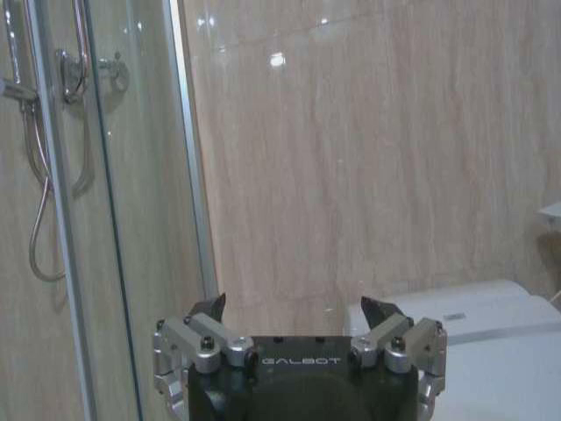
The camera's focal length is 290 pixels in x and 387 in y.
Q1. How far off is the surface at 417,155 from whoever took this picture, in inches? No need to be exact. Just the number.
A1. 32

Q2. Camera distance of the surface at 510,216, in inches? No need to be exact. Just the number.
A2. 31

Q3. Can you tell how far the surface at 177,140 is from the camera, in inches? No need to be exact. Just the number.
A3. 32

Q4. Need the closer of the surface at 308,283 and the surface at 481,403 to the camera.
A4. surface at 481,403

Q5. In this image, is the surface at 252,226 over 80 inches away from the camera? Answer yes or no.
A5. no

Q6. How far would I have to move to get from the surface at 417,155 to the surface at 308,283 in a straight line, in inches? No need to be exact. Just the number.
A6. 16

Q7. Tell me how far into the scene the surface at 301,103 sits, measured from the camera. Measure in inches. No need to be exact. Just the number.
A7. 33

